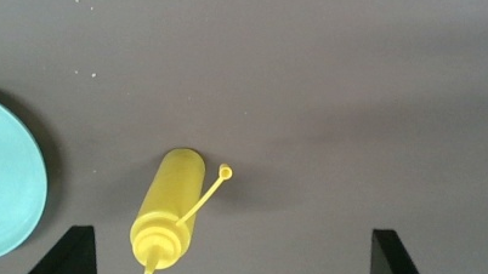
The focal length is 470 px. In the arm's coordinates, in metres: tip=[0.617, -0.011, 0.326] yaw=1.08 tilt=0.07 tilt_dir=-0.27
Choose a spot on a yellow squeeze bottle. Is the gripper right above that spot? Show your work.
Yellow squeeze bottle: at (162, 229)
Spot straight below the gripper: (250, 68)
Offset right in the picture ~ -0.069 m
Offset up in the picture ~ -0.102 m
Picture right, in the arm's axes = (cos(yaw), sin(yaw)) = (cos(1.08), sin(1.08)) = (0.471, 0.882)
Picture up, in the arm's axes = (-sin(yaw), cos(yaw)) = (-0.882, 0.471)
Move = offset right * picture right + offset up * picture up = -0.069 * (0.471, 0.882) + (-0.102) * (-0.882, 0.471) = (0.057, -0.109) m
Goal = tip + move = (0.617, -0.011) + (0.057, -0.109) = (0.674, -0.120) m
Length of the move = sqrt(0.057**2 + (-0.109)**2) = 0.123 m
Lined up (within 0.02 m)? 0.123 >= 0.02, so no
